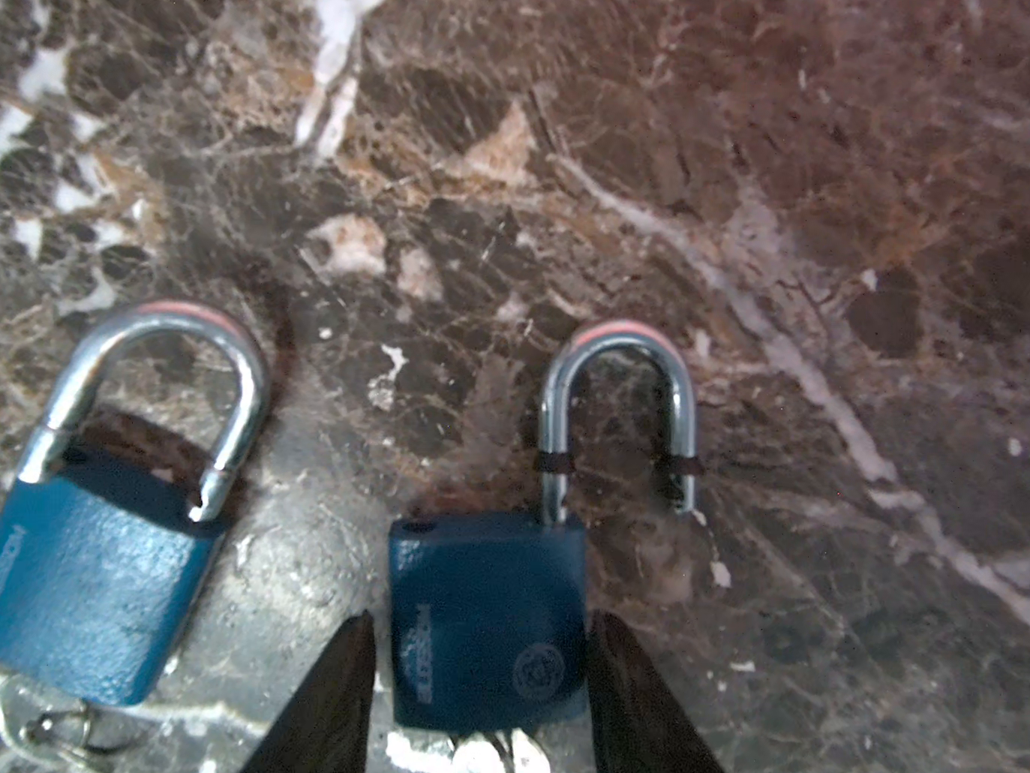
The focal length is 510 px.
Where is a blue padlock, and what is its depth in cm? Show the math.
Location: (103, 546)
Edges: (44, 683), (201, 306)
Span in the image = sqrt((201 - 44)^2 + (683 - 306)^2) = 408 px
Actual span: about 7.1 cm
Distance from the camera = focal length * actual span / span in the image = 510 * 7.1 / 408 = 8.9 cm
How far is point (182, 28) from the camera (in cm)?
9.9
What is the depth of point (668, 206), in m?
0.102
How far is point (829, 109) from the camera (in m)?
0.102
